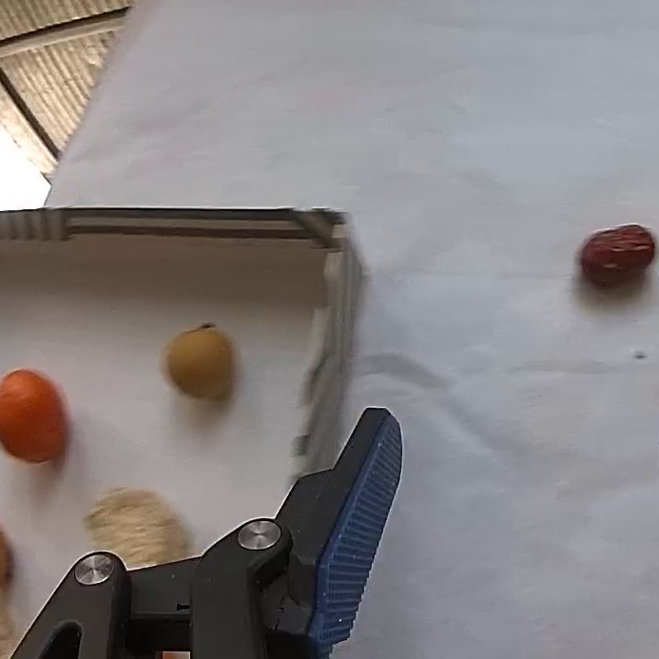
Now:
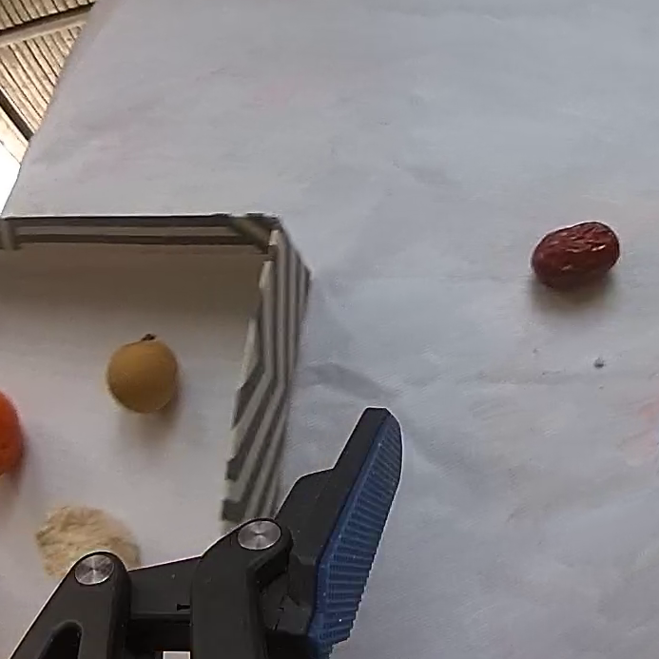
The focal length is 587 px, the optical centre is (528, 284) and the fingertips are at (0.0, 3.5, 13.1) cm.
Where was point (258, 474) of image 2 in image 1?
[320, 454]
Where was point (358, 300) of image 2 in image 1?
[414, 294]
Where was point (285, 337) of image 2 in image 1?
[347, 326]
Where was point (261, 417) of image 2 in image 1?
[327, 400]
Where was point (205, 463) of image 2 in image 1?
[262, 447]
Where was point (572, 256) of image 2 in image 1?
[616, 255]
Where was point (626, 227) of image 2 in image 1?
out of view
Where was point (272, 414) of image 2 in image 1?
[336, 397]
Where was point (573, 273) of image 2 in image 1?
[616, 271]
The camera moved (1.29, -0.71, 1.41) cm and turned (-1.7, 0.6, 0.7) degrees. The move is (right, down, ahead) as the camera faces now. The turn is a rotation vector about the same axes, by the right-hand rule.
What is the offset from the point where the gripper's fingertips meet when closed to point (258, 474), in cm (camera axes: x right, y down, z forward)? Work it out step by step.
Match in image 1: (320, 454)
Lens distortion: too large to triangulate
Estimated depth ≈ 14.0 cm
Right of the camera ≈ -7.3 cm
Down from the camera ≈ 5.1 cm
From the fingertips = (right, down, depth) − fingertips = (-7.3, 5.1, 14.0) − (0.0, 3.5, 13.1) = (-7.3, 1.6, 0.9) cm
Between the fingers? no
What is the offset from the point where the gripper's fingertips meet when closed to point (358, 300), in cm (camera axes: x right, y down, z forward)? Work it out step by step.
Match in image 1: (414, 294)
Lens distortion: small
Corrected for the turn = (414, 294) rotated by (1.7, -0.6, -0.7) degrees = (408, 278)
Parallax in x = 408 − 358 = 50 px
Pixels from centre = 408 − 528 = -120 px
Depth = (focal length × move right − pixels from centre × move ahead) ÷ parallax = (587 × 1.29 − (-120) × 1.41) ÷ 50 = (757.23 − (-169.2)) ÷ 50 = 926.43 ÷ 50 = 18.5 cm
Right of the camera = (x − centre x) × depth ÷ focal length = (358 − 528) × 18.5 ÷ 587 = -5.4 cm
Down from the camera = (y − centre y) × depth ÷ focal length = (300 − 284) × 18.5 ÷ 587 = 0.5 cm
From the fingertips = (right, down, depth) − fingertips = (-5.4, 0.5, 18.5) − (0.0, 3.5, 13.1) = (-5.4, -3.0, 5.4) cm
Between the fingers? no
